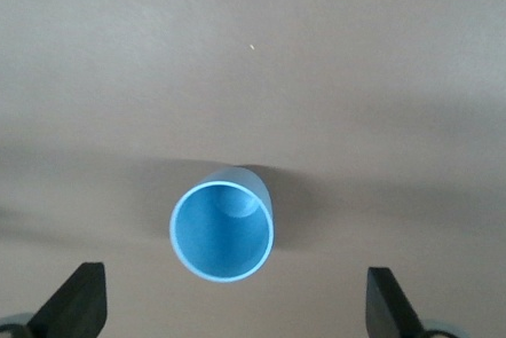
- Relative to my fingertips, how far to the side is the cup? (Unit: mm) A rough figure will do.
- 31mm to the left
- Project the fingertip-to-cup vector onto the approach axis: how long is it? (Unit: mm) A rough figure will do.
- roughly 256mm
